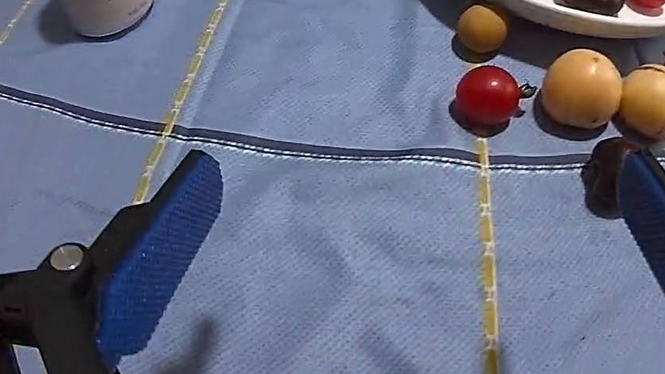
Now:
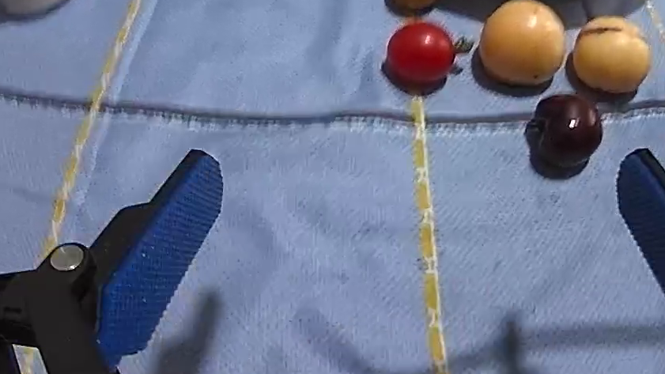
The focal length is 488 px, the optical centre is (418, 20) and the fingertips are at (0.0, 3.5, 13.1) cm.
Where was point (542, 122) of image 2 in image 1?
[597, 165]
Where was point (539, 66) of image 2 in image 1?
[596, 112]
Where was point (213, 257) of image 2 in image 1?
[282, 279]
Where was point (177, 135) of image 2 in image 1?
[248, 163]
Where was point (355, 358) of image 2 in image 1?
out of view
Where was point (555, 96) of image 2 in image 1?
[609, 140]
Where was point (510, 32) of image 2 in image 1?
[571, 79]
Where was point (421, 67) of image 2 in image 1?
[488, 110]
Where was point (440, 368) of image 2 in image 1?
out of view
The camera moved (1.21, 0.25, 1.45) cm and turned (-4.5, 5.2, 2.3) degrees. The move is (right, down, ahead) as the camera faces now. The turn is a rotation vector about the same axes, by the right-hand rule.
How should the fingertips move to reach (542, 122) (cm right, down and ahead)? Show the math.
Match in image 1: (597, 165)
Lens distortion: too large to triangulate
Depth ≈ 19.9 cm
Right of the camera ≈ 5.3 cm
Down from the camera ≈ 4.3 cm
From the fingertips = (right, down, depth) − fingertips = (5.3, 4.3, 19.9) − (0.0, 3.5, 13.1) = (5.3, 0.8, 6.8) cm
Between the fingers? no
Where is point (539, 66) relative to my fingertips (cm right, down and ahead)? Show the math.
Match in image 1: (596, 112)
Lens distortion: too large to triangulate
Depth ≈ 21.7 cm
Right of the camera = (x − centre x) × depth ÷ focal length = (539 − 418) × 21.7 ÷ 488 = 5.4 cm
Down from the camera = (y − centre y) × depth ÷ focal length = (66 − 20) × 21.7 ÷ 488 = 2.0 cm
From the fingertips = (right, down, depth) − fingertips = (5.4, 2.0, 21.7) − (0.0, 3.5, 13.1) = (5.4, -1.5, 8.6) cm
Between the fingers? no
